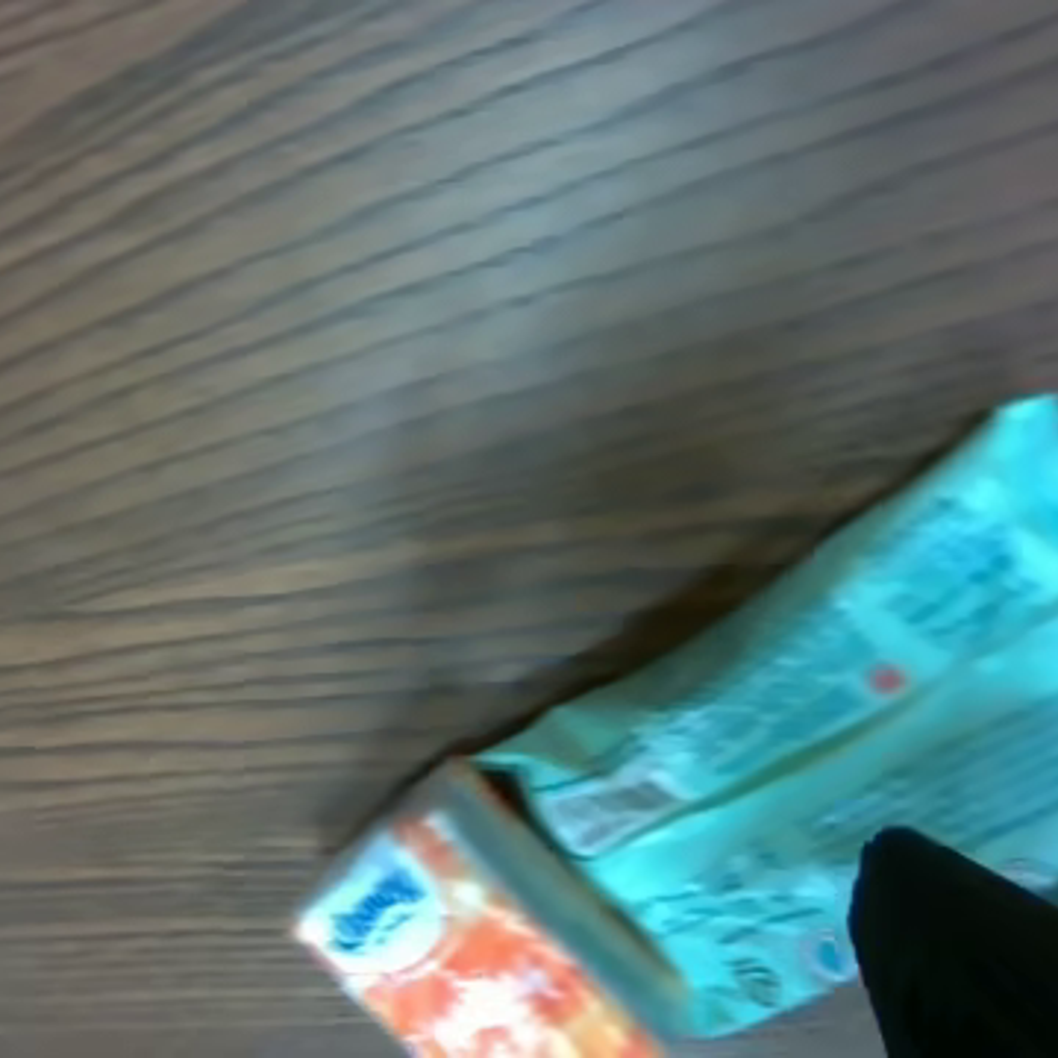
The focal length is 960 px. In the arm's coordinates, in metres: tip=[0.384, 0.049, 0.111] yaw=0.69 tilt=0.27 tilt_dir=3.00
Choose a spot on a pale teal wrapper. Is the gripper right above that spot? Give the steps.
Pale teal wrapper: at (956, 689)
Spot straight below the gripper: (504, 563)
Offset right in the image ≈ 0.084 m
Offset up in the image ≈ -0.011 m
Image right, in the arm's axes = (cos(yaw), sin(yaw)) = (cos(0.69), sin(0.69)) = (0.771, 0.637)
Image up, in the arm's axes = (-sin(yaw), cos(yaw)) = (-0.637, 0.771)
Move = offset right × image right + offset up × image up = 0.084 × (0.771, 0.637) + (-0.011) × (-0.637, 0.771) = (0.072, 0.045) m
Target = tip + move = (0.384, 0.049) + (0.072, 0.045) = (0.456, 0.094) m
Distance to move = √(0.072² + 0.045²) = 0.085 m
Lined up (within 0.02 m)? 0.085 ≥ 0.02, so no
